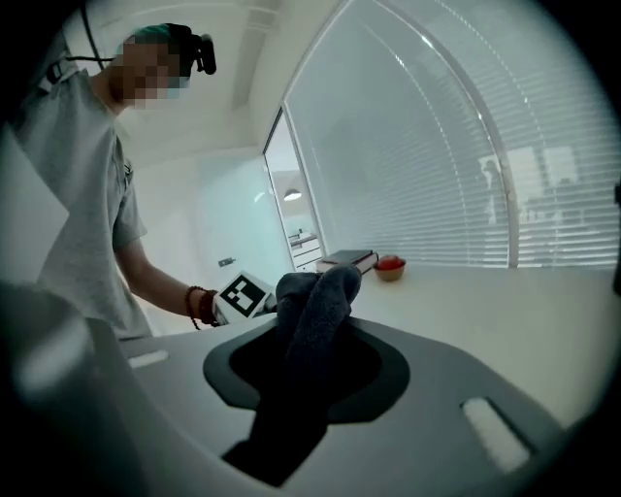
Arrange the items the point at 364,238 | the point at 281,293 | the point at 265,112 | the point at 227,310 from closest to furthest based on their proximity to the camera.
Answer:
the point at 281,293 < the point at 227,310 < the point at 364,238 < the point at 265,112

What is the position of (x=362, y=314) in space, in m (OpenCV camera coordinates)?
(0.127, 0.173, 0.334)

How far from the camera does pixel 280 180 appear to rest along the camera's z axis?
2147 mm

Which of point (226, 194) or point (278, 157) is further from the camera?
point (278, 157)

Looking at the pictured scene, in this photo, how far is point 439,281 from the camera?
0.344 m

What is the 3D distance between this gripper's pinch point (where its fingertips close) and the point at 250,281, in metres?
0.146

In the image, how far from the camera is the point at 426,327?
21.8 cm

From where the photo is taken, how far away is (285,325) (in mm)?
83

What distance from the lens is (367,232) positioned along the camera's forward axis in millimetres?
785

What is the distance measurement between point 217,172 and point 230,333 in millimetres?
2214

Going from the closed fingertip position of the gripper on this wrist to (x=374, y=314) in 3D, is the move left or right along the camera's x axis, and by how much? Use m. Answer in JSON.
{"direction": "right", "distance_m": 0.157}

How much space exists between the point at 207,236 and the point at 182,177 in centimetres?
86.5

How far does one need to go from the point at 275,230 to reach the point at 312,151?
123.5cm

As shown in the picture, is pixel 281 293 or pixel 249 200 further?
pixel 249 200

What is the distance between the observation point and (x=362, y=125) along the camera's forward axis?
0.585 m

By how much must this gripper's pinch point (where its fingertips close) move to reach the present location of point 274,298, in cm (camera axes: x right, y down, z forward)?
(-5.3, 3.3, 11.5)

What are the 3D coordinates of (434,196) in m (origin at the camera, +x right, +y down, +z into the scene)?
(0.462, -0.182, 0.442)

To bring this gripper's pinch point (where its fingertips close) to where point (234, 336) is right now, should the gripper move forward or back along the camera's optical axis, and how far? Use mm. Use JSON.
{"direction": "back", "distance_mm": 41}

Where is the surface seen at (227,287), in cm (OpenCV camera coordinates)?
(-12.4, 6.4, 19.4)

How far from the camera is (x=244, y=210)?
5.911 ft

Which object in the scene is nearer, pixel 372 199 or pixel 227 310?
pixel 227 310

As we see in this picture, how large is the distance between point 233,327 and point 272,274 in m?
1.957

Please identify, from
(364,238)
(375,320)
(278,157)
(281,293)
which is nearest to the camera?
(281,293)

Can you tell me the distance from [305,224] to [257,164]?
1.372 m

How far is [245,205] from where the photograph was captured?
5.925 feet

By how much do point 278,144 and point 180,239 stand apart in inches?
68.30

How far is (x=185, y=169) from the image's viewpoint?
1.436m
